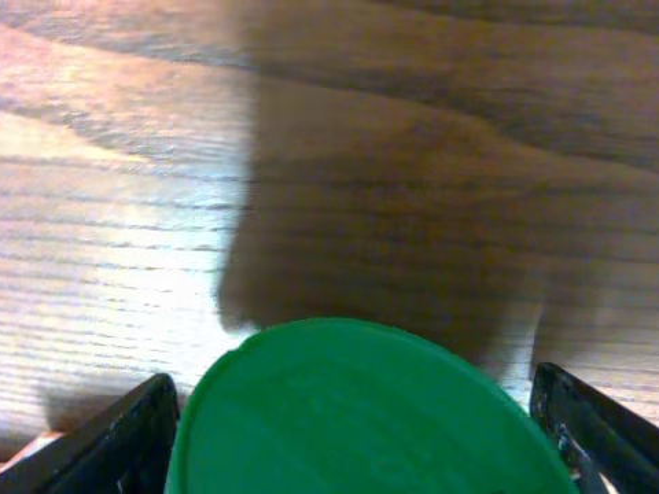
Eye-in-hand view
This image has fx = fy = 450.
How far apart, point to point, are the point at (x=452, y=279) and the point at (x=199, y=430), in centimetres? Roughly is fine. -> 6cm
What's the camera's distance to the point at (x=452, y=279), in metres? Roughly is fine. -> 0.09m
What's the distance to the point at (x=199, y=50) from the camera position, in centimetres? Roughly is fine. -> 8cm
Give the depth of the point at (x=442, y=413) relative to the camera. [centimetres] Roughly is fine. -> 7cm
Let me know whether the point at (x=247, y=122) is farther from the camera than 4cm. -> yes
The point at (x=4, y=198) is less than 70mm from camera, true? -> no
